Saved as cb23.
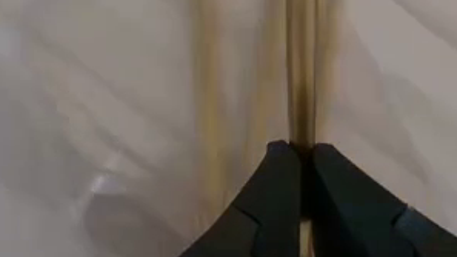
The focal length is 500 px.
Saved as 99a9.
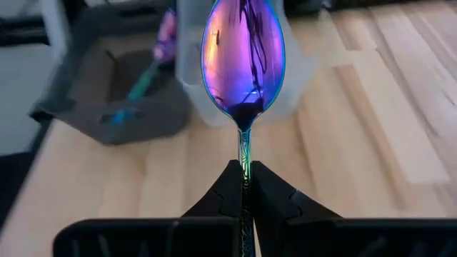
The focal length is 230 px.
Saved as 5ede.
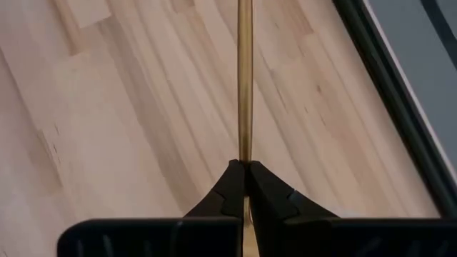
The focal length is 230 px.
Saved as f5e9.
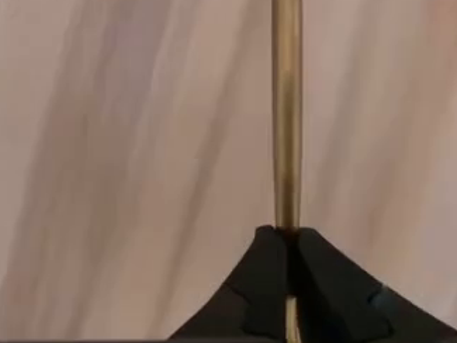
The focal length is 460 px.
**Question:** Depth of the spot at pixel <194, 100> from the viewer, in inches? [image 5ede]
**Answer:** 11.0 inches

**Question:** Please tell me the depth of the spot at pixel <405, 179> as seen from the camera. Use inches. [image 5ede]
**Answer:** 11.1 inches

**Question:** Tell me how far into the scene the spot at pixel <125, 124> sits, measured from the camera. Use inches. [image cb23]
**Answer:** 7.0 inches

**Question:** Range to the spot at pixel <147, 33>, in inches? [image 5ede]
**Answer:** 11.0 inches

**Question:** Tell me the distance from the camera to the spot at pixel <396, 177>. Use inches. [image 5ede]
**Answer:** 11.1 inches

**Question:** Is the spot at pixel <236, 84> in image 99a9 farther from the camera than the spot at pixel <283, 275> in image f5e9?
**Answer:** yes

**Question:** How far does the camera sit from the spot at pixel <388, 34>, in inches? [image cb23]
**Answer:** 7.3 inches

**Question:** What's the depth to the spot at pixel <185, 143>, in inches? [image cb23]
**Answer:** 7.0 inches

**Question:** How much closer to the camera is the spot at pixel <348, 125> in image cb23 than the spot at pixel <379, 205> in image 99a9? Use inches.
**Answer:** 1.7 inches

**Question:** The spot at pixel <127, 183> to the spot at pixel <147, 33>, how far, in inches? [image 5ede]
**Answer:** 7.2 inches

